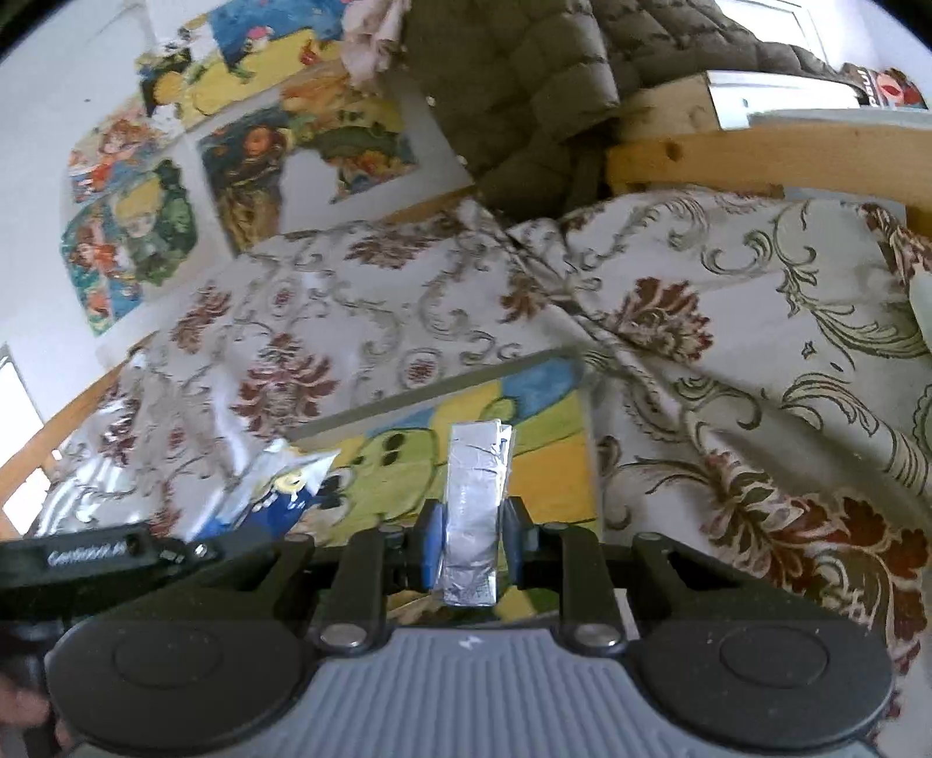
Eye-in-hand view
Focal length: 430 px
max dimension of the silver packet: 57 millimeters
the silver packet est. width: 15 millimeters
